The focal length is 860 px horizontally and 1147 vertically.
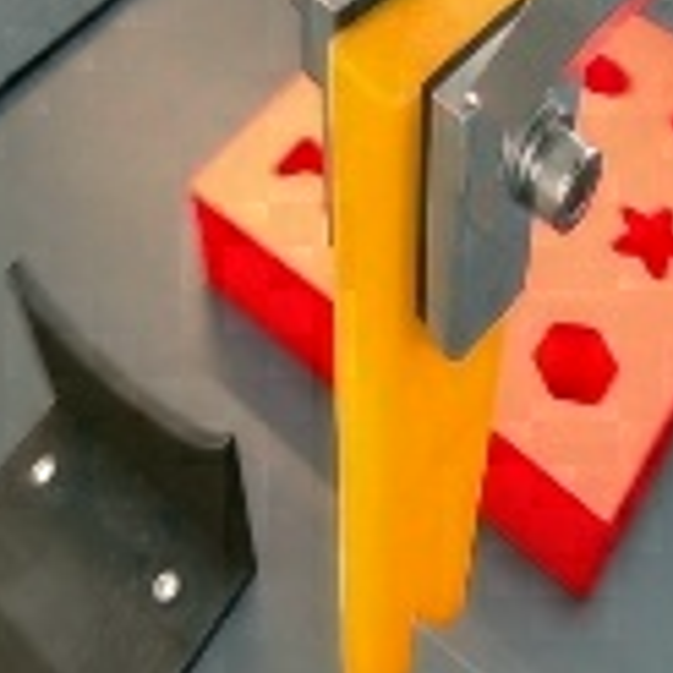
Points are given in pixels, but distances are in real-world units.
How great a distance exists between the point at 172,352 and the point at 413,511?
0.870 ft

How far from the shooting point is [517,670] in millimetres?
342

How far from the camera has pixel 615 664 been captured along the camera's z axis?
0.34 metres

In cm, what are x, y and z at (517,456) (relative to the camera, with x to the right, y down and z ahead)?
(7.3, 3.7, 34.0)

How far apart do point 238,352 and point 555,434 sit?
0.547 ft

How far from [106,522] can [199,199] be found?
123 mm

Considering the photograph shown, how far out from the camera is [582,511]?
326mm

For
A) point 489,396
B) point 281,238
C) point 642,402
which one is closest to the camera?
point 489,396

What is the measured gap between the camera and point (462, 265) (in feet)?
0.44

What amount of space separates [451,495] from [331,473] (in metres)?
0.20

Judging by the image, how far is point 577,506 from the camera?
32.6 cm

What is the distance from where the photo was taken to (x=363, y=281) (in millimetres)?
147

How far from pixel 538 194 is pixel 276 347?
321 mm

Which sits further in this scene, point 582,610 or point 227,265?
point 227,265

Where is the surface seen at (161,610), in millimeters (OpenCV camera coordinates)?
(-72, 86, 354)

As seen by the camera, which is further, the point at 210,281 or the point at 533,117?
the point at 210,281

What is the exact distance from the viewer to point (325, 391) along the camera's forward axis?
0.42 metres

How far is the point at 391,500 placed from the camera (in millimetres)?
179

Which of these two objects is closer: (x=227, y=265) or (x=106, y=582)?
(x=106, y=582)

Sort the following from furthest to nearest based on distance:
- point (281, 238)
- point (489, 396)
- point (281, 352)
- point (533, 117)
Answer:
point (281, 352), point (281, 238), point (489, 396), point (533, 117)

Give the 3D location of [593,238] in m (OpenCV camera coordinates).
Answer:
(0.119, -0.034, 0.392)

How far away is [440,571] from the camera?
0.698 ft

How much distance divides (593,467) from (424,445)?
17.5cm
